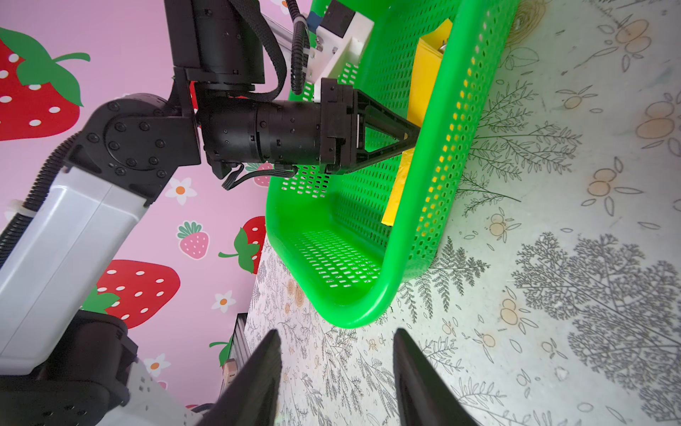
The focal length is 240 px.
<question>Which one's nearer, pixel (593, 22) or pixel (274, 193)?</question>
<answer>pixel (593, 22)</answer>
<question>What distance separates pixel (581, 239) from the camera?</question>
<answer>0.149 m</answer>
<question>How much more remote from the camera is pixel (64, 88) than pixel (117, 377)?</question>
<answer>0.171 m</answer>
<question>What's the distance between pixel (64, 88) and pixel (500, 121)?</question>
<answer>0.697 m</answer>
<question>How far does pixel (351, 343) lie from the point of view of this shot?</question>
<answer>0.303 m</answer>
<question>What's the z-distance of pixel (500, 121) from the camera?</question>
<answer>0.199 m</answer>
